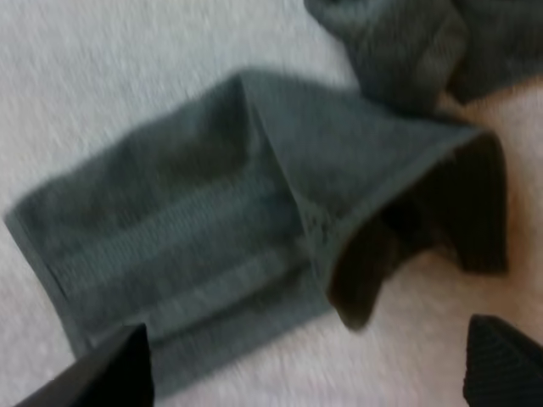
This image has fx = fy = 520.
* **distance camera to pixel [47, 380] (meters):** 0.33
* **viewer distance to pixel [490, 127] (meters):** 0.30
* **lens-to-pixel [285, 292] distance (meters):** 0.30
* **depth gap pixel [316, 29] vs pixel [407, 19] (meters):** 0.08
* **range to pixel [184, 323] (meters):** 0.31
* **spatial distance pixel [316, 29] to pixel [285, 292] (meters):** 0.16
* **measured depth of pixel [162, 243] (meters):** 0.32
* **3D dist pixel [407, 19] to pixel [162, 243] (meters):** 0.19
